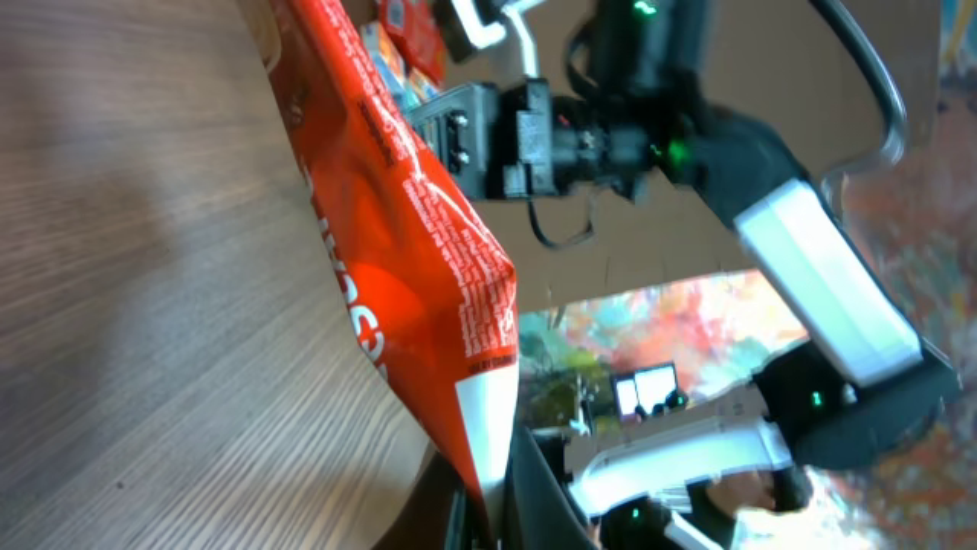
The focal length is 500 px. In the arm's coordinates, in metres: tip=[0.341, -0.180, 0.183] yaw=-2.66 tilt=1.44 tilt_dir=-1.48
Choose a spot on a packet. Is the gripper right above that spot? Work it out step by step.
Packet: at (405, 229)
Spot straight below the gripper: left of the picture
Offset right in the picture: about -0.038 m, after correcting for the viewing angle (in raw pixels, the point is right of the landing spot)
Offset up in the picture: about 0.024 m
Picture right, in the arm's axes = (cos(yaw), sin(yaw)) = (cos(-2.66), sin(-2.66)) = (-0.886, -0.463)
Picture up, in the arm's axes = (-sin(yaw), cos(yaw)) = (0.463, -0.886)
Move = offset right * picture right + offset up * picture up = -0.038 * (-0.886, -0.463) + 0.024 * (0.463, -0.886) = (0.045, -0.004) m
New position = tip + move = (0.341, -0.180) + (0.045, -0.004) = (0.386, -0.184) m
Length of the move = sqrt(0.045^2 + (-0.004)^2) = 0.045 m
Lined up (within 0.02 m)? 0.045 >= 0.02, so no
